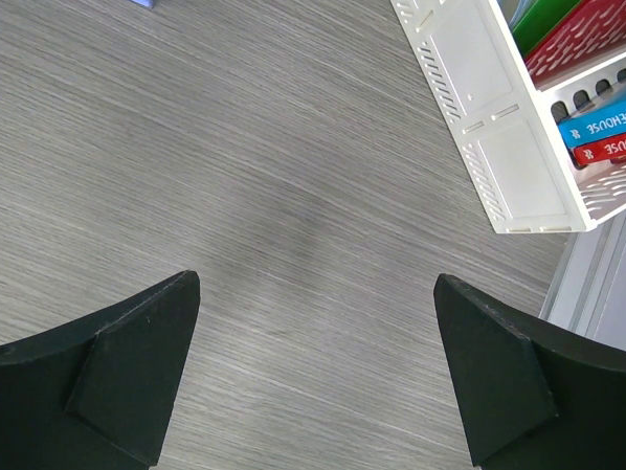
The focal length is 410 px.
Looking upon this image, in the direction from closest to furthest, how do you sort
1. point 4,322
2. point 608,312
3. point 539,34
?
1. point 539,34
2. point 4,322
3. point 608,312

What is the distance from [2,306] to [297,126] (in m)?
0.223

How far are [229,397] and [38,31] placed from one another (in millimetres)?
270

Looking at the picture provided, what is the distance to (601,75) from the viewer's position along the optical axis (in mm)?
329

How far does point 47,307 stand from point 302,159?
0.631ft

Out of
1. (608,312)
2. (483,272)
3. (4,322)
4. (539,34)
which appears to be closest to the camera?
(539,34)

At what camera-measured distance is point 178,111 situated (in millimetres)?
278

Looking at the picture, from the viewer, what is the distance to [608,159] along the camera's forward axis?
1.063 ft

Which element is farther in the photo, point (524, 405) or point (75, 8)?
point (75, 8)

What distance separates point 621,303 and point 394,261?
0.774 feet

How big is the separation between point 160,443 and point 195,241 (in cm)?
17.4

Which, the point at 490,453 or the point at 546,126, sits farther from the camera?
the point at 546,126

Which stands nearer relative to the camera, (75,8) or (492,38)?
(492,38)

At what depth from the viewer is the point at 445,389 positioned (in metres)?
0.309

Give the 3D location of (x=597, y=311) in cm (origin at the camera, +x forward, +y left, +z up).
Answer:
(36.1, -25.7, -6.9)

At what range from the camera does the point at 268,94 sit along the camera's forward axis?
0.288m

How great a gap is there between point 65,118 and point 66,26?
0.197ft

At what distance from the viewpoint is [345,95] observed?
29.7 cm

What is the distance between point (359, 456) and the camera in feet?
0.975

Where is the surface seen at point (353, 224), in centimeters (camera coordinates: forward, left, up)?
(29.8, -2.9, 0.8)

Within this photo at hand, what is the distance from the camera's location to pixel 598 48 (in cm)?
24.1

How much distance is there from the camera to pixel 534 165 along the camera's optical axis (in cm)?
24.5

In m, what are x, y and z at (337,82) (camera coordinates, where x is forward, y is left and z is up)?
(0.296, -0.018, 0.111)
